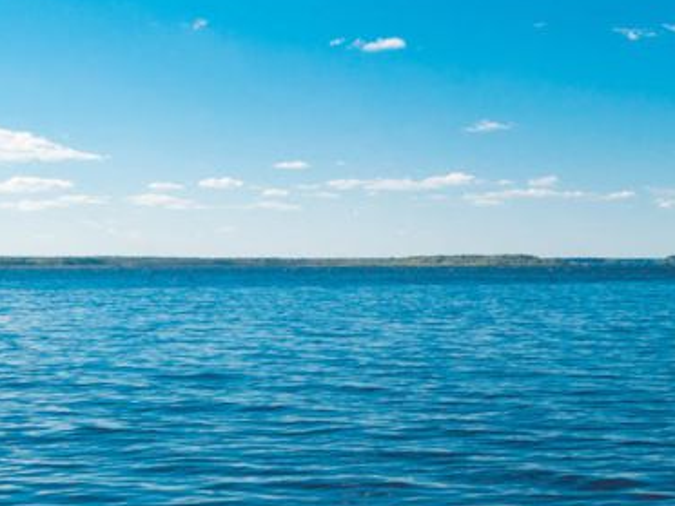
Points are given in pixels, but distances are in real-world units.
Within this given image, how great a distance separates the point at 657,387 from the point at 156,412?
14.8m

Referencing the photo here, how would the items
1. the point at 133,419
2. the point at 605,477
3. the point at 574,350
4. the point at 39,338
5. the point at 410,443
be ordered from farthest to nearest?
1. the point at 39,338
2. the point at 574,350
3. the point at 133,419
4. the point at 410,443
5. the point at 605,477

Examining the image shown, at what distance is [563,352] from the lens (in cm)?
4835

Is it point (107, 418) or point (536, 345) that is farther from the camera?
point (536, 345)

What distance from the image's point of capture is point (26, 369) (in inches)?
1773

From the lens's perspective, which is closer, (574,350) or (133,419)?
(133,419)

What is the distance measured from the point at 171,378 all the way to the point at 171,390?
4.04 m

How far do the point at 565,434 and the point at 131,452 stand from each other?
30.4 ft

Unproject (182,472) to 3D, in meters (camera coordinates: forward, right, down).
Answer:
(22.06, -2.77, 4.06)

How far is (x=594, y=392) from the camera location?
33347 millimetres

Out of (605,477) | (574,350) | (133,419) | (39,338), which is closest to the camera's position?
(605,477)

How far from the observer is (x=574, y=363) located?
43.0m

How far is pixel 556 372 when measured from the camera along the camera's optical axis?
130ft

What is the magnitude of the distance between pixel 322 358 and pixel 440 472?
87.2 feet

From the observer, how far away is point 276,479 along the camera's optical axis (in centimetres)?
2112

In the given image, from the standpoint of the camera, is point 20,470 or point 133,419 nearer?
point 20,470

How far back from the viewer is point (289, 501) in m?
19.2

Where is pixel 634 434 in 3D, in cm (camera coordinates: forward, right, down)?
(2509, 667, 413)

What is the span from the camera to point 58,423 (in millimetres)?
29455

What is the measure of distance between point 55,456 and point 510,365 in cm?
2185

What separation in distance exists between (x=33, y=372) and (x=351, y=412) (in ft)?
56.7

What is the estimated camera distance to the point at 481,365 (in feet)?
140

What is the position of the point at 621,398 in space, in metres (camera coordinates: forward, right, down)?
(31.87, 8.10, 4.19)
